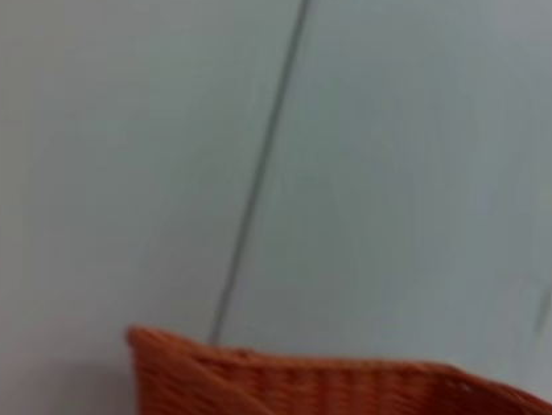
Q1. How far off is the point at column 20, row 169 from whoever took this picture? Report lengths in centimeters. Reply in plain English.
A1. The point at column 20, row 169 sits 43.1cm from the camera.

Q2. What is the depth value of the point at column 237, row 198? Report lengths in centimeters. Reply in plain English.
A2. The camera is separated from the point at column 237, row 198 by 53.3cm.

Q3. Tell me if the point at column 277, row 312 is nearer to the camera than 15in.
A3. No.

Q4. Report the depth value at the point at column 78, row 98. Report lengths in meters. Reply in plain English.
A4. Measured from the camera, the point at column 78, row 98 is 0.441m away.

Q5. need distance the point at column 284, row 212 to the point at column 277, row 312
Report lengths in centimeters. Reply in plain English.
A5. From the point at column 284, row 212 to the point at column 277, row 312 it is 7.6cm.

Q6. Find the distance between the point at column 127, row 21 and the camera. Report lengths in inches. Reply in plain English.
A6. The point at column 127, row 21 sits 17.7in from the camera.

